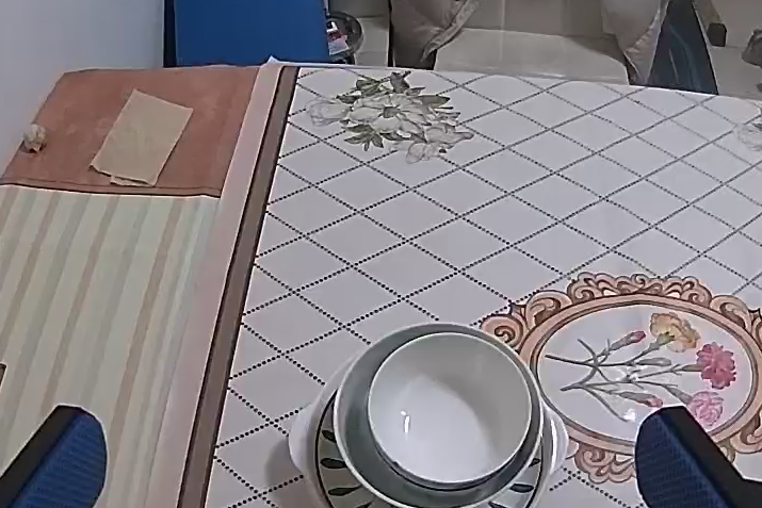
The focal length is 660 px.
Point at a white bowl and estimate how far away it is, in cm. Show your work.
Pixel: (440, 414)
Endpoints: (369, 419), (533, 400)
Size in pixels = √((533 - 369)² + (419 - 400)²) = 165 px
Physical size ≈ 11.9 cm
Depth = focal length × physical size / size in pixels = 660 × 11.9 / 165 = 47.6 cm
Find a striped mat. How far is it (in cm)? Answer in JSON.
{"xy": [65, 306], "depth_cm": 63.9}
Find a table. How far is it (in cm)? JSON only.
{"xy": [577, 178], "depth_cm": 71.0}
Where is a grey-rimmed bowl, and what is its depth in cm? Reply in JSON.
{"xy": [358, 396], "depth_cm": 46.8}
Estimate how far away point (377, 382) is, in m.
0.46
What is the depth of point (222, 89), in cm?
82.4
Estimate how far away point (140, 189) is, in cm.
73.1
